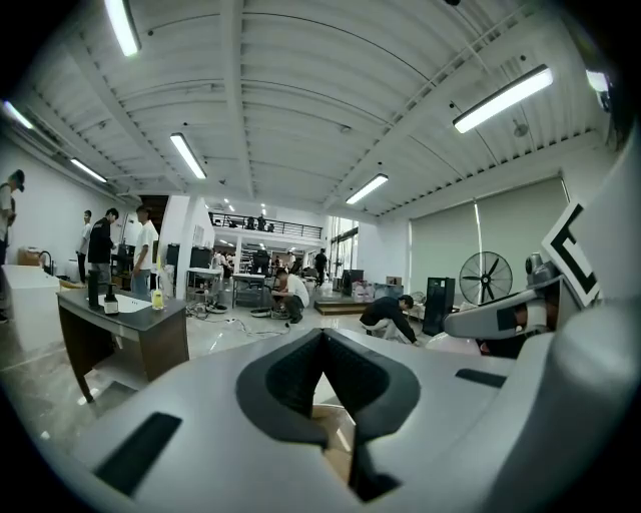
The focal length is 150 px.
How much distance separates the camera from the spot at pixel x=385, y=290? I need it in m. Digits only. -> 3.43
Work out how far the spot at pixel x=190, y=297 is from the camera's viewpoint. I need it in m. Digits only. -> 2.80
Please report the distance between the lens and the spot at pixel x=208, y=277. I need it in m. Digits only. -> 3.03
The spot at pixel x=326, y=324 is how far from the camera? I need it in m. Digits only. -> 2.74
Give the depth of the spot at pixel x=198, y=200 relative to the camera. I need it in m. Digits only. -> 3.11
Would the spot at pixel x=364, y=199 be more than 2 meters from the camera in this shot? -> Yes
Based on this photo, what's the distance between the spot at pixel x=208, y=277 and the spot at pixel x=200, y=264? I need it in m. Digits only. -> 0.45
How far does the camera sit from the spot at pixel x=200, y=264? I need it in m. Digits only. -> 3.13
